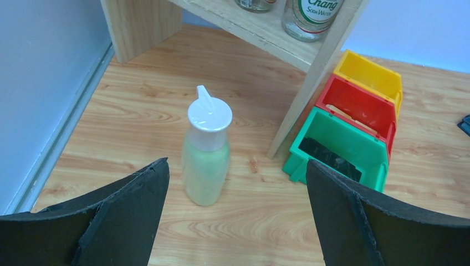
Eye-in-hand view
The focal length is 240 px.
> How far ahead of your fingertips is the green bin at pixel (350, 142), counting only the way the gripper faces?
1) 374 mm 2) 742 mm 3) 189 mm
3
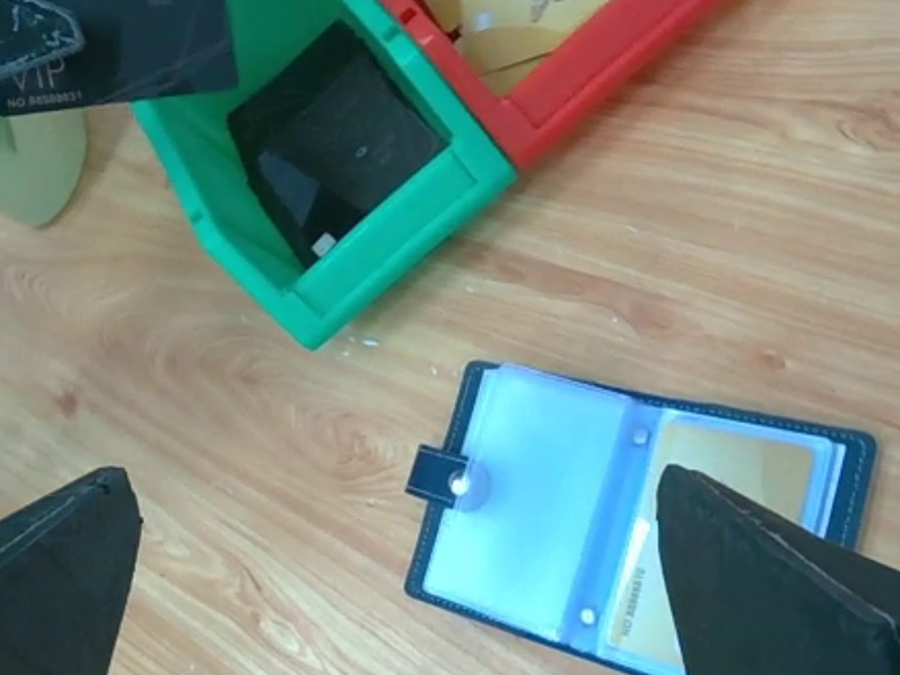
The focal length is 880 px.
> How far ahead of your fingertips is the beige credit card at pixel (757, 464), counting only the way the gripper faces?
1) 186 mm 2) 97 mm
2
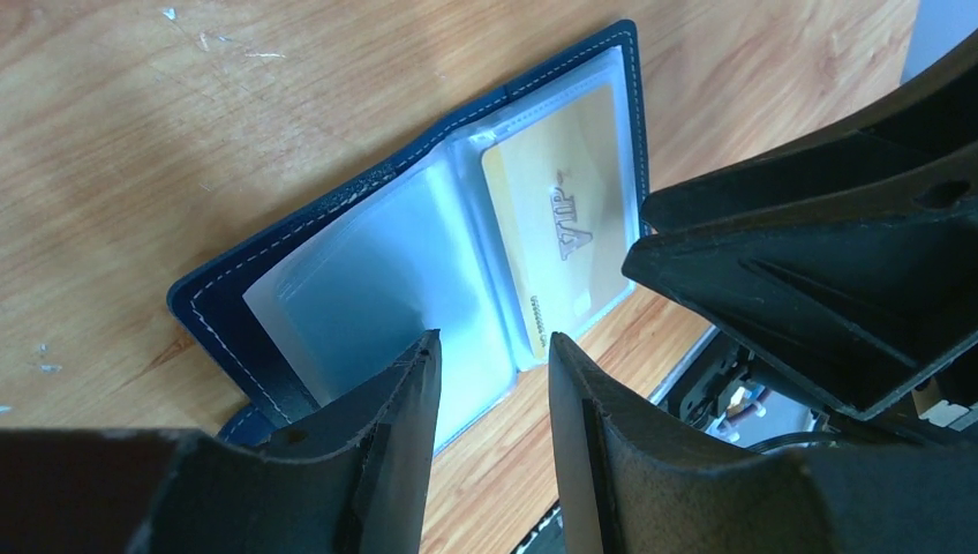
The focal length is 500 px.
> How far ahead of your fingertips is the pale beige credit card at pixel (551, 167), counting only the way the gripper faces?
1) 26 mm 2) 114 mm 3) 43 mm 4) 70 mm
3
